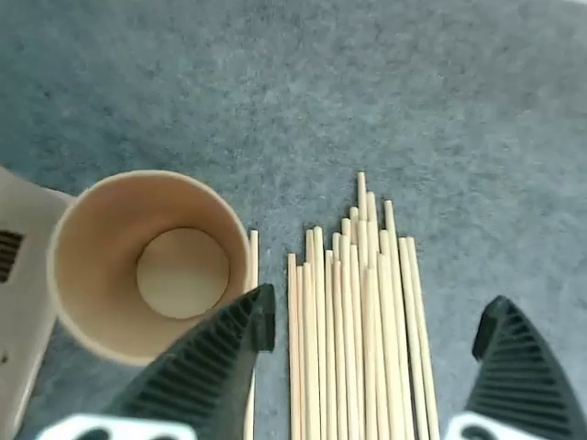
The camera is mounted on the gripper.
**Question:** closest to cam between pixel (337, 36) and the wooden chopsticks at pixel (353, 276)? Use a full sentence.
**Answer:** Depth-wise, of pixel (337, 36) and the wooden chopsticks at pixel (353, 276), the nearer is the wooden chopsticks at pixel (353, 276).

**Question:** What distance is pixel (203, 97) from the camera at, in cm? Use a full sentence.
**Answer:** Seen from the camera, pixel (203, 97) lies at a depth of 28.1 centimetres.

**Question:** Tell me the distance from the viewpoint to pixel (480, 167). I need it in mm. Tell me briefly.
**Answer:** Pixel (480, 167) sits 289 millimetres from the camera.

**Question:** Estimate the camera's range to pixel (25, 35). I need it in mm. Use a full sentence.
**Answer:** From where the picture was taken, pixel (25, 35) is about 278 millimetres away.

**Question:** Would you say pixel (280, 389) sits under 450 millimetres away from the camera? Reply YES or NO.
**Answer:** YES.

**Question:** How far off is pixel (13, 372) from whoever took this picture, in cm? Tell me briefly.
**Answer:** The distance from the camera to pixel (13, 372) is 21.7 centimetres.

